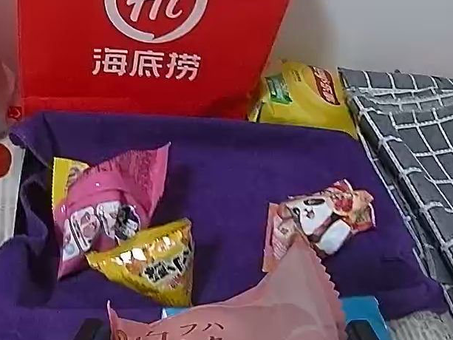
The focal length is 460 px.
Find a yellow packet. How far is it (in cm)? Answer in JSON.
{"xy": [153, 264], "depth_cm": 28.6}
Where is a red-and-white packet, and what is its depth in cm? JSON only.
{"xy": [327, 220], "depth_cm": 34.5}
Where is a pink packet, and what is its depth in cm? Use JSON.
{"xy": [105, 209], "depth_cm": 30.6}
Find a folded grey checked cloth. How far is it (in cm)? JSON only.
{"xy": [448, 187], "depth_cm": 48.4}
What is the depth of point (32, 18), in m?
0.318
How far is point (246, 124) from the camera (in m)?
0.446
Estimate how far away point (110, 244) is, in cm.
31.6
